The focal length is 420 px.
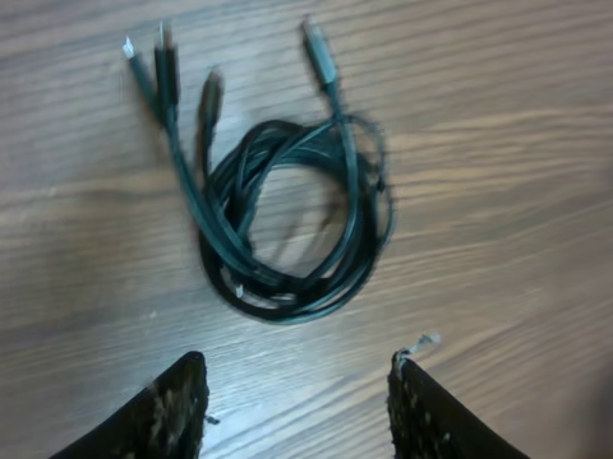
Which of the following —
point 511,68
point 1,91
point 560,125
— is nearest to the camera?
point 1,91

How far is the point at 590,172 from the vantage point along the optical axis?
33.2cm

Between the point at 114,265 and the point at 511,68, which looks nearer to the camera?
the point at 114,265

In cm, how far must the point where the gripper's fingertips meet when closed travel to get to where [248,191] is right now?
15.9

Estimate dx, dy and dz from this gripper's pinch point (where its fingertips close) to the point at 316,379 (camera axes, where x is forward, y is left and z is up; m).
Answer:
(0.192, -0.008, -0.070)

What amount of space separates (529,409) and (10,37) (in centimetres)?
44.7

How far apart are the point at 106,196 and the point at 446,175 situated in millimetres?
219

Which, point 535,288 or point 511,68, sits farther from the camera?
point 535,288

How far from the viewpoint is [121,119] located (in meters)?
0.225

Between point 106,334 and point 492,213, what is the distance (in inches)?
10.80

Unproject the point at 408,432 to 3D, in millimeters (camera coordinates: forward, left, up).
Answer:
(80, -20, -40)

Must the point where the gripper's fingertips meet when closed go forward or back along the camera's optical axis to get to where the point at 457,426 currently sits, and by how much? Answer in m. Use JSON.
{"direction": "back", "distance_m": 0.032}

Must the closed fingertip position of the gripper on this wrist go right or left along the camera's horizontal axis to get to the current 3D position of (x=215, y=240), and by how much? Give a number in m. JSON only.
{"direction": "left", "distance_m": 0.049}

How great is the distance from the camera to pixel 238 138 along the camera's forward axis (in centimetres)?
24.5

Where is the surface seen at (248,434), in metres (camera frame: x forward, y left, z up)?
(0.278, 0.039, -0.138)

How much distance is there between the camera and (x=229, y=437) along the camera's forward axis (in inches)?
10.79

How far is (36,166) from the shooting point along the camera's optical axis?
8.50 inches

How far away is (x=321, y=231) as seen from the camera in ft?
0.887

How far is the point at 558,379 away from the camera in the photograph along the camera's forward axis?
0.358 meters

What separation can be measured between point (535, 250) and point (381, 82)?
18.4cm

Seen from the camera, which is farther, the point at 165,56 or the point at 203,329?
the point at 203,329

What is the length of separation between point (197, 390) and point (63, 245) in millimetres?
183

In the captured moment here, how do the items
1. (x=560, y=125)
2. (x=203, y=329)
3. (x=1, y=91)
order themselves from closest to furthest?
1. (x=1, y=91)
2. (x=203, y=329)
3. (x=560, y=125)

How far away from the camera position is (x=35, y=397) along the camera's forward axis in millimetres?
234

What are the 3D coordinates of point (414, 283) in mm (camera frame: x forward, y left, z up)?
(298, -77, -39)

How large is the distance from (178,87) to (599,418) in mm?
455

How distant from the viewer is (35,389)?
23.3cm
